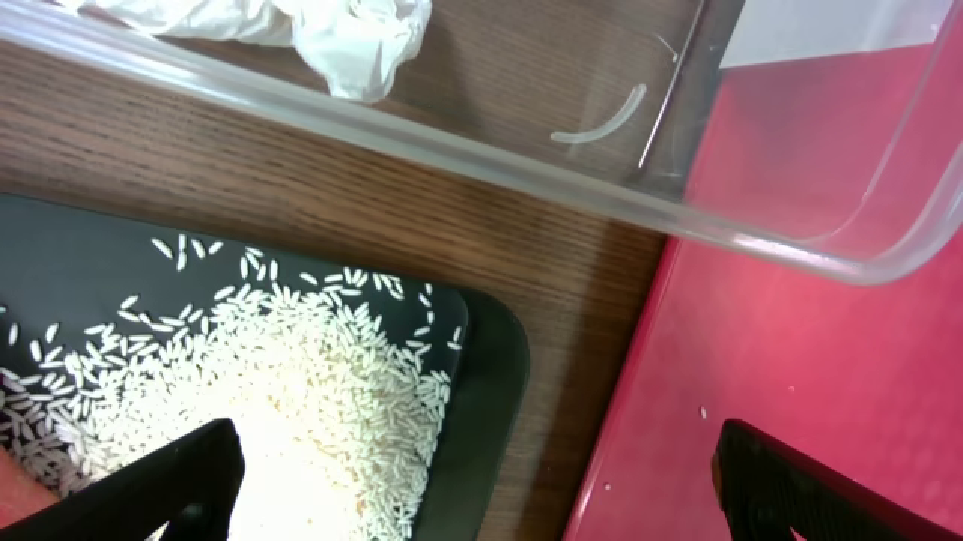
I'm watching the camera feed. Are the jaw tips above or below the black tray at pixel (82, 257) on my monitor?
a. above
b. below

b. below

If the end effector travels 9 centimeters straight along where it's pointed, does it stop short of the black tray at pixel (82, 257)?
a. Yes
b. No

b. No

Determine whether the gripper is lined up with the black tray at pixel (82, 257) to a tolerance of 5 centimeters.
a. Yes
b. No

b. No

